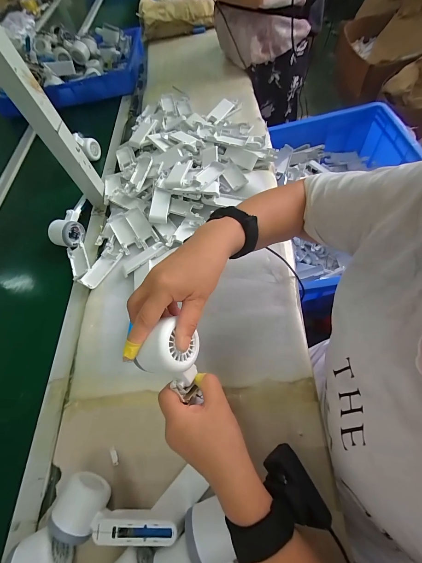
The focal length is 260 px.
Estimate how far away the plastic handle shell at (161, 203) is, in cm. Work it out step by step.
Opposite edges: (161, 188), (154, 224)
Real size ~ 8.1 cm
Size in the image = sqrt((161 - 154)**2 + (224 - 188)**2) = 37 px
Distance from the camera = focal length * real size / size in the image = 260 * 8.1 / 37 = 56.9 cm
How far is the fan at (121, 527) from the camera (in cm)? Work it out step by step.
Opposite edges: (68, 480), (172, 544)
Real size ~ 16.0 cm
Size in the image = sqrt((172 - 68)**2 + (544 - 480)**2) = 122 px
Distance from the camera = focal length * real size / size in the image = 260 * 16.0 / 122 = 34.1 cm
